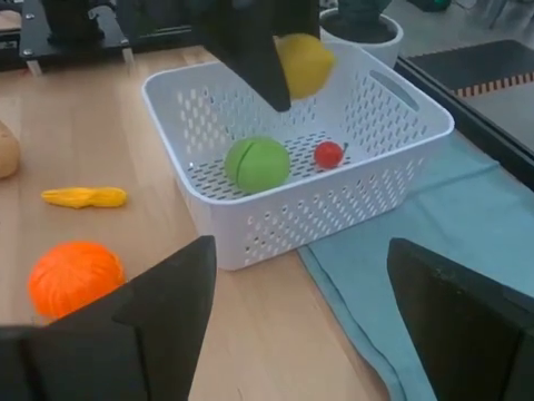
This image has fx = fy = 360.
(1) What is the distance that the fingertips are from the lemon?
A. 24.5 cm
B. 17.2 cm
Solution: B.
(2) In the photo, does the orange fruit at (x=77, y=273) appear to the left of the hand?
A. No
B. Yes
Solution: B.
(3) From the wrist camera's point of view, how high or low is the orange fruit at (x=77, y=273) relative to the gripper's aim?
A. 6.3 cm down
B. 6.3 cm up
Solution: A.
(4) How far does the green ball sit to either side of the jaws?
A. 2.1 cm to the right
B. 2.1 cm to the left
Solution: B.
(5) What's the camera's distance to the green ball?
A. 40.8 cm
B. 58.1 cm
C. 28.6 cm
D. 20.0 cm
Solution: C.
